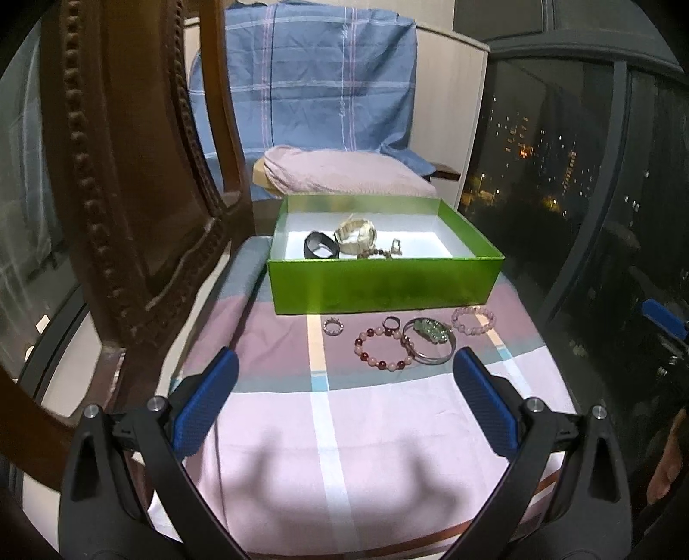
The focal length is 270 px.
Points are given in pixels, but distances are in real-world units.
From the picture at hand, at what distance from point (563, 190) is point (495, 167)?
1.382ft

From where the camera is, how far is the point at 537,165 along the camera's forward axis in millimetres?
730

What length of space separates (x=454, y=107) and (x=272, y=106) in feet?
2.608

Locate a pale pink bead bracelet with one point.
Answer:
(473, 320)

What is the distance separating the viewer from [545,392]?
0.665 feet

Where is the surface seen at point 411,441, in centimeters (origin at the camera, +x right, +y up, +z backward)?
(5.4, -13.5, -17.8)

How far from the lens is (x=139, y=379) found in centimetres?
11.7

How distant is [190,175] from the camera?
21.0 cm

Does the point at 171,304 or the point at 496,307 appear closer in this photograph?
the point at 171,304

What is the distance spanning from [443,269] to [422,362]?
0.102 m

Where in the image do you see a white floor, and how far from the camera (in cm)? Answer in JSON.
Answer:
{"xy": [429, 247], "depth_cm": 42.9}

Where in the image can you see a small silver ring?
(333, 326)

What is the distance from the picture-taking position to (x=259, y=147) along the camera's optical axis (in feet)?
2.835

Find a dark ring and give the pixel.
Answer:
(391,322)

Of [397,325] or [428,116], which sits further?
[428,116]

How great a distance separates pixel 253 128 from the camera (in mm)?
851

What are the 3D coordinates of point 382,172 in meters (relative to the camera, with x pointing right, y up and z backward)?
(0.079, 0.214, -0.529)

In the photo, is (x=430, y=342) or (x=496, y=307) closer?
(x=430, y=342)

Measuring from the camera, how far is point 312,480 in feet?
0.484

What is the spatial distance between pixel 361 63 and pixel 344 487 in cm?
119.1

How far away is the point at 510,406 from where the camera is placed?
64mm
